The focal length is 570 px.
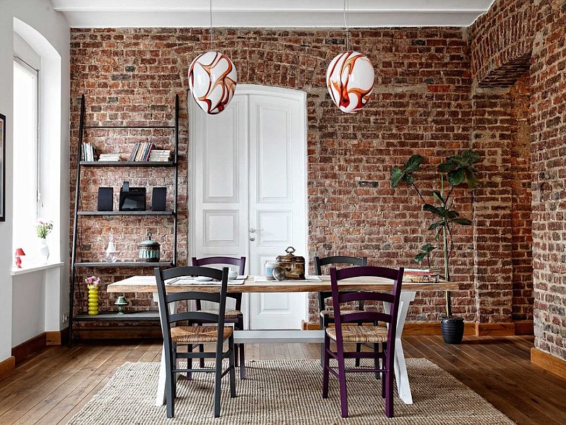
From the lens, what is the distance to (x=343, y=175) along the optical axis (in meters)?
6.16

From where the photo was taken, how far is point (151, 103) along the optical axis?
20.1ft

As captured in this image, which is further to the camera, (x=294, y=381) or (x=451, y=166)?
(x=451, y=166)

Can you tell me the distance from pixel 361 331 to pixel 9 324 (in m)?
2.84

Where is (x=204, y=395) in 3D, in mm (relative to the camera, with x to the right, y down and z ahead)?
(-545, 1263, 3939)

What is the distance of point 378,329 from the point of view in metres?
3.82

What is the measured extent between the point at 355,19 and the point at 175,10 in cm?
187

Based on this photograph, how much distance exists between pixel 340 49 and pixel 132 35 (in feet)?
7.39

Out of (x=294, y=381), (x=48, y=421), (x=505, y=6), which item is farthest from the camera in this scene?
(x=505, y=6)

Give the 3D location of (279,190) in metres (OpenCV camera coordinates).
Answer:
(-0.04, -0.25, 6.38)

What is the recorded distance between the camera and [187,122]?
616cm

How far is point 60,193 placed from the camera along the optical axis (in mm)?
5782

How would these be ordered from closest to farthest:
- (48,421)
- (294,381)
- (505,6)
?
(48,421)
(294,381)
(505,6)

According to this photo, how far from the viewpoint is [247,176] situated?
634 cm

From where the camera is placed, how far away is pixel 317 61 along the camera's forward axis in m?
6.20

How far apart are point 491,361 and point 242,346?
2274 millimetres

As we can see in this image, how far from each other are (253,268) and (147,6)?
295 cm

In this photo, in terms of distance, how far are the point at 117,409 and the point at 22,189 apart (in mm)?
2824

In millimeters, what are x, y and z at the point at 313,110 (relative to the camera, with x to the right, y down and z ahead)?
(331, -1093, 6165)

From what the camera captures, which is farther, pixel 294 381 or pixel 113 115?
pixel 113 115

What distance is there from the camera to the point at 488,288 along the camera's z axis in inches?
243

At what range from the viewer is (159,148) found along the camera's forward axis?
6110mm
